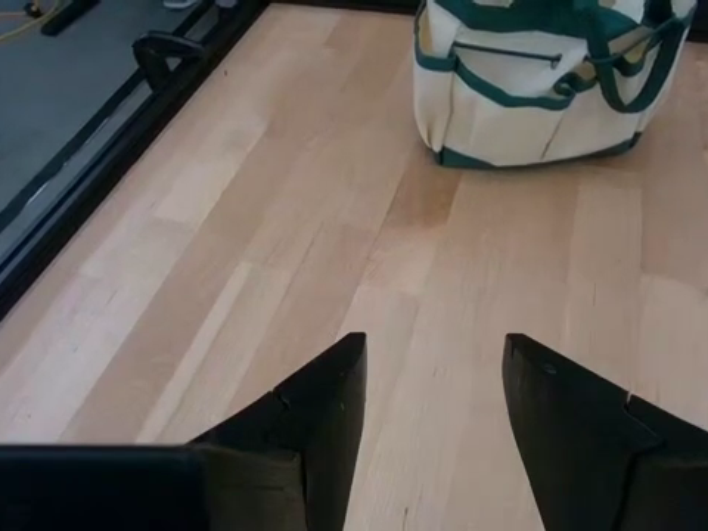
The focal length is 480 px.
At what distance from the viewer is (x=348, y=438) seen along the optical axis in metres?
0.08

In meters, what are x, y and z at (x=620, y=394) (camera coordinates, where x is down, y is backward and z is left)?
(0.020, -0.072, -0.042)

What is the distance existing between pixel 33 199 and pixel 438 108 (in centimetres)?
184.2

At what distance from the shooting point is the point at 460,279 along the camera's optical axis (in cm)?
33.2

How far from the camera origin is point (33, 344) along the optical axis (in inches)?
13.57

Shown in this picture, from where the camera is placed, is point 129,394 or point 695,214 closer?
point 129,394

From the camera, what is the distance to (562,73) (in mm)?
297

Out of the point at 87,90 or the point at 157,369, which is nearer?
the point at 157,369

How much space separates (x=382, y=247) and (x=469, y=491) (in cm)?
17.6

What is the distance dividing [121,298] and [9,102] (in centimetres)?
230.9

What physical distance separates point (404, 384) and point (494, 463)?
69mm

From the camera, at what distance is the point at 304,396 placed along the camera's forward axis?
7.3 cm

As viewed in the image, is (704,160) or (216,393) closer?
(216,393)

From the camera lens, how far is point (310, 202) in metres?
0.39

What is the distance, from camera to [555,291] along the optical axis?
316 millimetres

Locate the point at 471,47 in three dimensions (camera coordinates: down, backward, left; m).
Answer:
(-0.144, -0.311, -0.078)

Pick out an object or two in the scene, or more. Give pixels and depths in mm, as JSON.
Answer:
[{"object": "bag", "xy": [533, 74], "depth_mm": 305}]

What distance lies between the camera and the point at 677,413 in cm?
26.0
